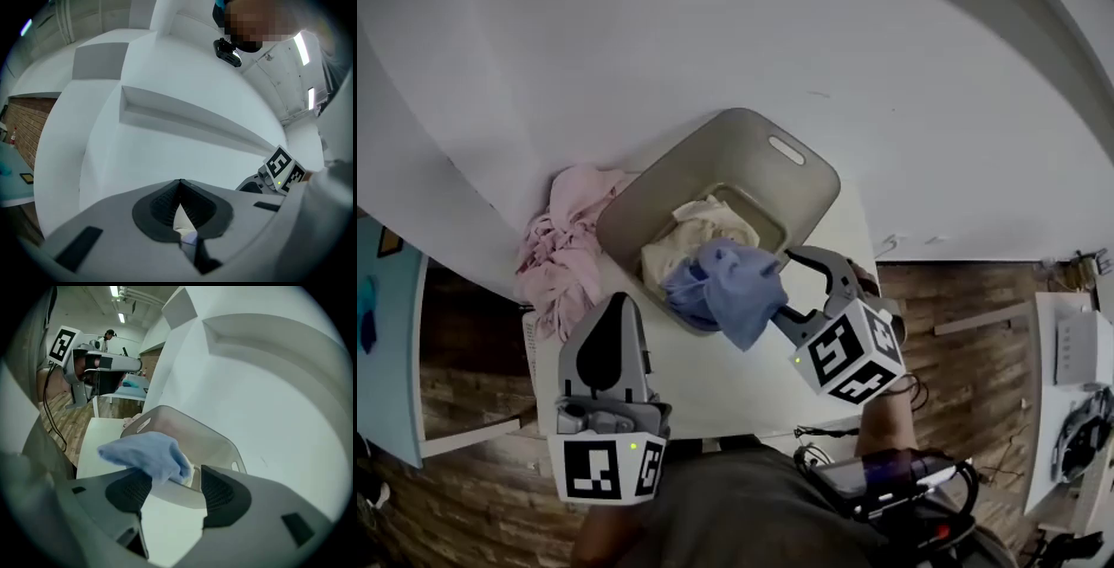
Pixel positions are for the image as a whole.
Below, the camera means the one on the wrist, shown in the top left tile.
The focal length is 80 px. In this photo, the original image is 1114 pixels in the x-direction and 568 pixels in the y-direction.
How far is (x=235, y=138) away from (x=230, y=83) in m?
0.63

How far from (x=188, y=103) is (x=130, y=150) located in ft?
1.36

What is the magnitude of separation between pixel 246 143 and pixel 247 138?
53mm

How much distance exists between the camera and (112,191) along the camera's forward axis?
13.20 inches

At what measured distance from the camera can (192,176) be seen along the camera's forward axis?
49.7 cm

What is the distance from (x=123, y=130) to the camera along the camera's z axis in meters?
0.44

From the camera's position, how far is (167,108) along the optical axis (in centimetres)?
50.9

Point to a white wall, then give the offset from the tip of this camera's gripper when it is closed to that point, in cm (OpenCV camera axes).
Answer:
(166, 154), offset (-7.4, 3.8, 37.3)

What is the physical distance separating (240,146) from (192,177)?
612mm

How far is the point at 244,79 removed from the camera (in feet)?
3.72

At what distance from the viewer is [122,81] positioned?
33.3cm

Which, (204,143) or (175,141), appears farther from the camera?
(204,143)

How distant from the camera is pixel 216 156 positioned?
0.60 meters

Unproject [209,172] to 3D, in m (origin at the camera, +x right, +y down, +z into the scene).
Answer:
(0.223, 0.237, 0.540)

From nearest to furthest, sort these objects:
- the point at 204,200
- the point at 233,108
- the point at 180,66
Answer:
the point at 204,200
the point at 180,66
the point at 233,108

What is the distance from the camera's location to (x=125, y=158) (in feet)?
1.33

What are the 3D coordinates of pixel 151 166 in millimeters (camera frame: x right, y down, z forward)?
(-145, 151, 439)

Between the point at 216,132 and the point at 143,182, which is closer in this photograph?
the point at 143,182
